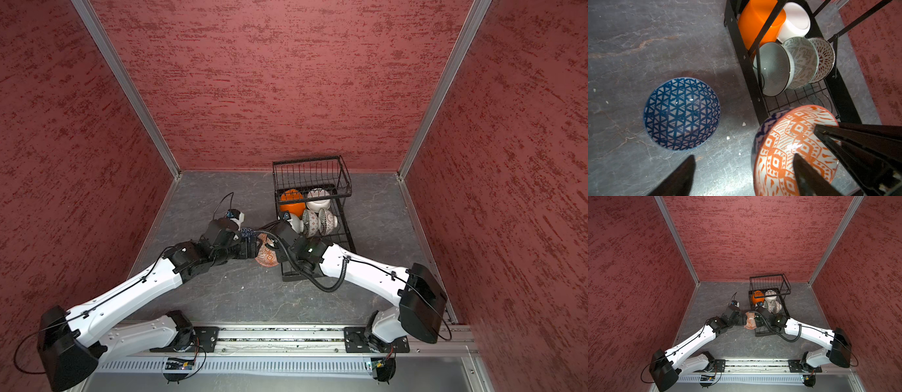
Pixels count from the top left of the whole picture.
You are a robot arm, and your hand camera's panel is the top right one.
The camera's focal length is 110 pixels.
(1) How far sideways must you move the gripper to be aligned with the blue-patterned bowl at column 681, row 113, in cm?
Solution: About 12.5 centimeters left, I think.
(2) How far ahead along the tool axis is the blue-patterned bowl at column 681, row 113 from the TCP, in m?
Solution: Roughly 0.129 meters ahead of the tips.
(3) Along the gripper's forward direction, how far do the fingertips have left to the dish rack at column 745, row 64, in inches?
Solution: About 7.7 inches along the axis.
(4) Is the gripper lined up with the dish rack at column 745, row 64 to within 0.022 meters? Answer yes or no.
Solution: No
